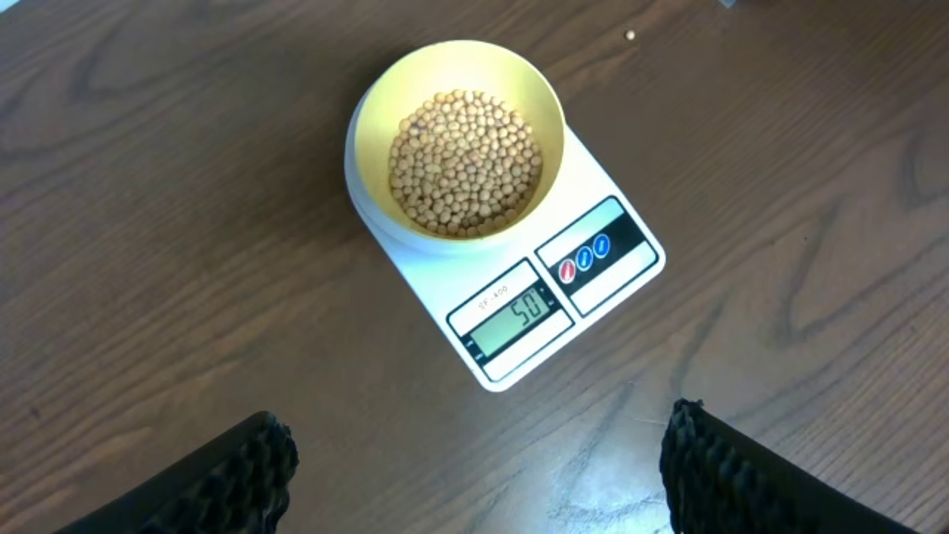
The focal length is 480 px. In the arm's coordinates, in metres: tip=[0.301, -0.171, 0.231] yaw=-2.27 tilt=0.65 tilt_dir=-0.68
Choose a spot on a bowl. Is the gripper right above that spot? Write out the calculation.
Bowl: pixel (547, 104)
Spot straight below the gripper: (482, 386)
Error right in the image ≈ 0.037 m
Error up in the image ≈ 0.162 m
Image right, in the arm's axes = (cos(yaw), sin(yaw)) = (cos(-2.27), sin(-2.27)) = (-0.644, -0.765)
Image up, in the arm's axes = (-sin(yaw), cos(yaw)) = (0.765, -0.644)
Move = error right × image right + error up × image up = 0.037 × (-0.644, -0.765) + 0.162 × (0.765, -0.644) = (0.100, -0.133) m
New position = tip + move = (0.301, -0.171) + (0.100, -0.133) = (0.401, -0.304) m
Distance to move = √(0.100² + (-0.133)²) = 0.166 m
Lined up (within 0.02 m)? 0.166 ≥ 0.02, so no
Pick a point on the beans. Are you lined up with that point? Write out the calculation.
Beans: pixel (463, 160)
Spot straight below the gripper: (482, 386)
Error right in the image ≈ -0.012 m
Error up in the image ≈ 0.140 m
Image right, in the arm's axes = (cos(yaw), sin(yaw)) = (cos(-2.27), sin(-2.27)) = (-0.644, -0.765)
Image up, in the arm's axes = (-sin(yaw), cos(yaw)) = (0.765, -0.644)
Move = error right × image right + error up × image up = -0.012 × (-0.644, -0.765) + 0.140 × (0.765, -0.644) = (0.115, -0.081) m
New position = tip + move = (0.301, -0.171) + (0.115, -0.081) = (0.416, -0.252) m
Distance to move = √(0.115² + (-0.081)²) = 0.141 m
Lined up (within 0.02 m)? 0.141 ≥ 0.02, so no
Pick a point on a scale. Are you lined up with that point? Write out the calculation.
Scale: pixel (423, 275)
Spot straight below the gripper: (482, 386)
Error right in the image ≈ -0.039 m
Error up in the image ≈ 0.072 m
Image right, in the arm's axes = (cos(yaw), sin(yaw)) = (cos(-2.27), sin(-2.27)) = (-0.644, -0.765)
Image up, in the arm's axes = (-sin(yaw), cos(yaw)) = (0.765, -0.644)
Move = error right × image right + error up × image up = -0.039 × (-0.644, -0.765) + 0.072 × (0.765, -0.644) = (0.080, -0.017) m
New position = tip + move = (0.301, -0.171) + (0.080, -0.017) = (0.381, -0.188) m
Distance to move = √(0.080² + (-0.017)²) = 0.082 m
Lined up (within 0.02 m)? 0.082 ≥ 0.02, so no
